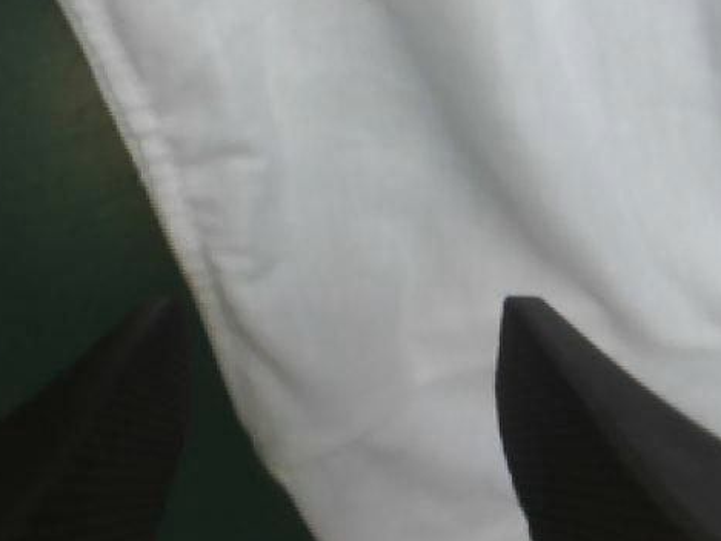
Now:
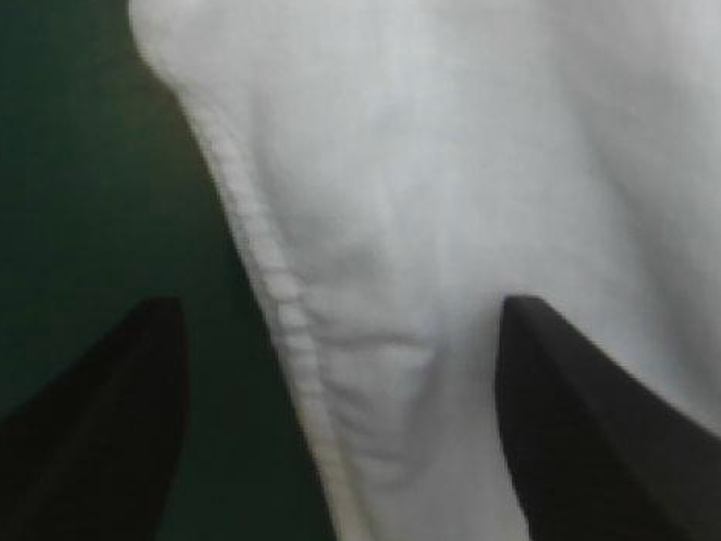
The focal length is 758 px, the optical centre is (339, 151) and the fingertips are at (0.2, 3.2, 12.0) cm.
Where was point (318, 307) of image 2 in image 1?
[172, 134]
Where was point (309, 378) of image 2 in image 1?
[173, 201]
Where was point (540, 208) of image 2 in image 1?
[339, 36]
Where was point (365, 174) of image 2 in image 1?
[195, 10]
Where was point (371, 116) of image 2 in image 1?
out of view
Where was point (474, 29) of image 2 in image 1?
out of view
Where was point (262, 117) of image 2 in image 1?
out of view
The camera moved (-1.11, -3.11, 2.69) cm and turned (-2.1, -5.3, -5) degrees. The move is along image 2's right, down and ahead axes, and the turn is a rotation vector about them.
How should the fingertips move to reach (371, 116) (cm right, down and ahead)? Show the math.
Same point in image 1: out of view, so can't triangulate
Estimated depth: about 11.3 cm
Right of the camera = (x - centre x) * depth / focal length = (371 - 339) * 11.3 / 758 = 0.5 cm
Down from the camera = (y - centre y) * depth / focal length = (116 - 151) * 11.3 / 758 = -0.5 cm
Offset = (right, down, depth) - fingertips = (0.5, -0.5, 11.3) - (0.2, 3.2, 12.0) = (0.3, -3.7, -0.7) cm
Between the fingers? no
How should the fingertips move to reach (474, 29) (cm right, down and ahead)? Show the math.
Same point in image 1: out of view, so can't triangulate
Estimated depth: about 10.9 cm
Right of the camera = (x - centre x) * depth / focal length = (474 - 339) * 10.9 / 758 = 1.9 cm
Down from the camera = (y - centre y) * depth / focal length = (29 - 151) * 10.9 / 758 = -1.8 cm
Offset = (right, down, depth) - fingertips = (1.9, -1.8, 10.9) - (0.2, 3.2, 12.0) = (1.7, -5.0, -1.1) cm
Between the fingers? no
